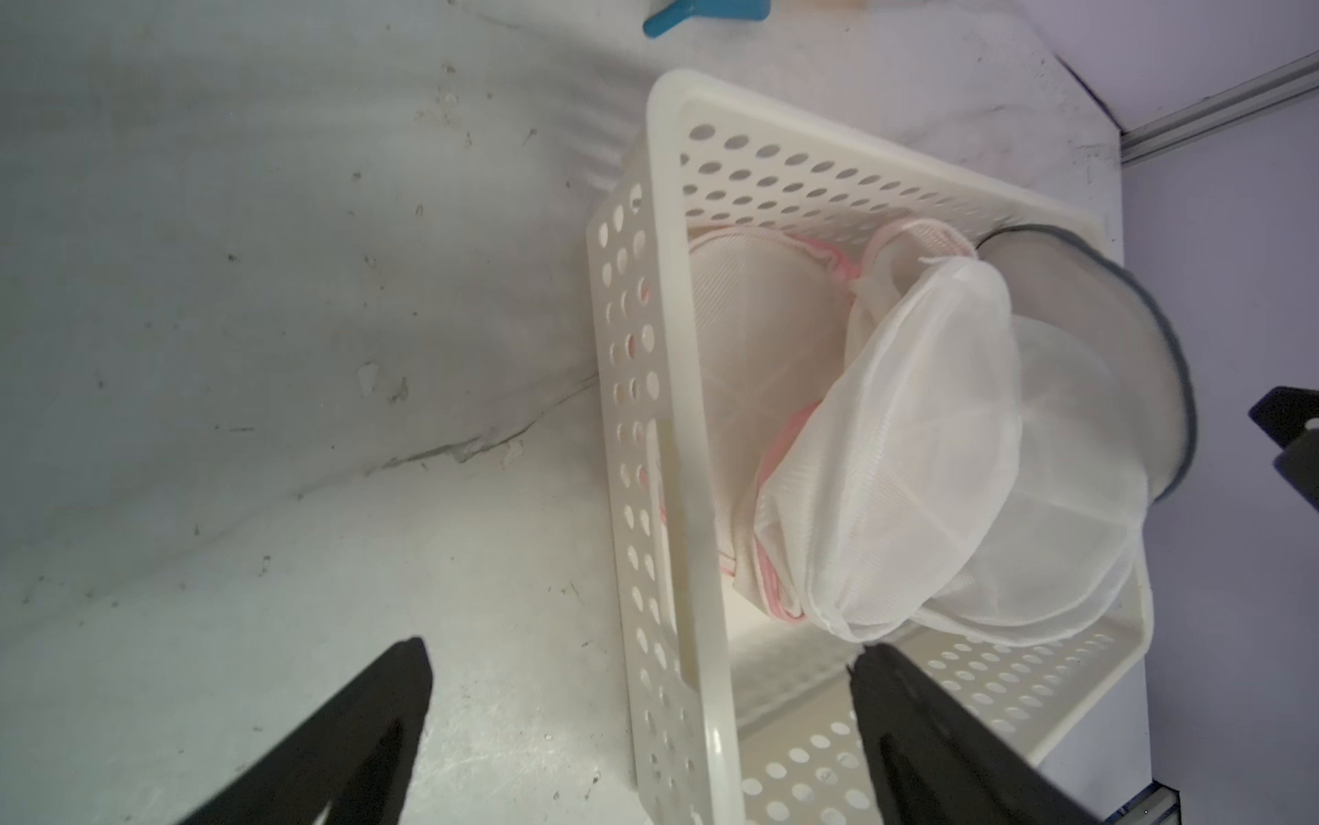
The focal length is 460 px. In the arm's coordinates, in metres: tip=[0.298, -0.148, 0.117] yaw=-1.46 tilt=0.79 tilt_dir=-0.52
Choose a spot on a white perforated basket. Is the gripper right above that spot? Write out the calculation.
White perforated basket: pixel (667, 286)
Going straight down, the gripper lands at: (518, 578)
Error right in the image ≈ 0.016 m
Error up in the image ≈ 0.086 m
Image right, in the arm's axes = (cos(yaw), sin(yaw)) = (cos(-1.46), sin(-1.46)) = (0.111, -0.994)
Image up, in the arm's axes = (-sin(yaw), cos(yaw)) = (0.994, 0.111)
Move = error right × image right + error up × image up = 0.016 × (0.111, -0.994) + 0.086 × (0.994, 0.111) = (0.087, -0.006) m
New position = tip + move = (0.298, -0.148) + (0.087, -0.006) = (0.385, -0.154) m
Distance to move = √(0.087² + (-0.006)²) = 0.087 m
Lined up (within 0.02 m)? 0.087 ≥ 0.02, so no
